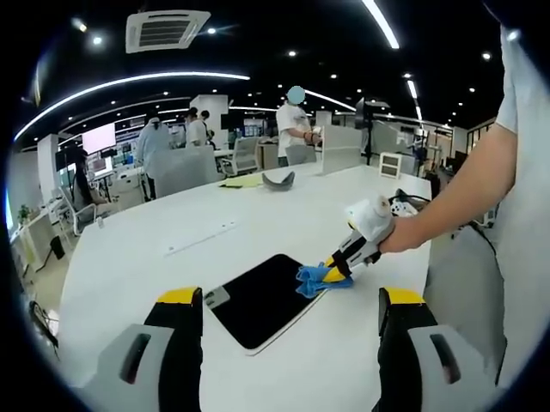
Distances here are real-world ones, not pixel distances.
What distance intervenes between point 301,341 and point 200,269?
0.951ft

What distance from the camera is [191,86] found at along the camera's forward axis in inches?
156.22

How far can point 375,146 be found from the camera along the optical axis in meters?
5.04

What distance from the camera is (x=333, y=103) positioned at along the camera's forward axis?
16.846 feet

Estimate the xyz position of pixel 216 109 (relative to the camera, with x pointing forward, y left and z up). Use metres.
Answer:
(5.052, 2.293, 3.329)

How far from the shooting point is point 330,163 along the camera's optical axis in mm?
1293

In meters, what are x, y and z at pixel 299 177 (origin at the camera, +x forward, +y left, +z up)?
(1.209, -0.087, 0.221)

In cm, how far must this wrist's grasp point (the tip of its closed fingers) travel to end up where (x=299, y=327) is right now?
21.3

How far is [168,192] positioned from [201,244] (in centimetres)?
70.5

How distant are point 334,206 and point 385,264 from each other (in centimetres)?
39.0

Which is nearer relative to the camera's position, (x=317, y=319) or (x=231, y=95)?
(x=317, y=319)

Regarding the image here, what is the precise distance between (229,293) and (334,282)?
0.22 meters

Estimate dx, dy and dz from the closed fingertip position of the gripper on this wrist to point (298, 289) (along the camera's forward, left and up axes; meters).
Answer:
(0.224, -0.027, -0.112)

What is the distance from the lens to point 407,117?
4450 millimetres

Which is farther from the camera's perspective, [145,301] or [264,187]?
[264,187]

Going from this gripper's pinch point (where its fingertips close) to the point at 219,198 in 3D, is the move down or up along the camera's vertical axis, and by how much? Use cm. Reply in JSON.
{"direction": "up", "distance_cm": 10.7}

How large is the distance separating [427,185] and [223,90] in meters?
6.18

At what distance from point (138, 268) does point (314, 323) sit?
18.51 inches

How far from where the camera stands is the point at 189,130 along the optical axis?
2.17 metres

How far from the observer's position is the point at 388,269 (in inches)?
15.31

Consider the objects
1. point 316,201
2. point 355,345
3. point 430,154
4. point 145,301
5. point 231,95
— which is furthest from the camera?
point 231,95

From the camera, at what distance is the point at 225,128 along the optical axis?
3806 mm

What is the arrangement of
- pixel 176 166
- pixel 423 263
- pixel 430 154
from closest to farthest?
pixel 423 263
pixel 176 166
pixel 430 154

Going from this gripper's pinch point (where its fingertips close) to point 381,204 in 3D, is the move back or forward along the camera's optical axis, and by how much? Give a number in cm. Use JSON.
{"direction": "forward", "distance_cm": 13.6}

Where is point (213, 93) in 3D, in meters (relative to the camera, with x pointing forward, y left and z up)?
(4.792, 2.411, 3.847)

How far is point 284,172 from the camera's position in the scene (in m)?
1.36

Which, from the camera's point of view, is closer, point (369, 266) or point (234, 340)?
point (234, 340)
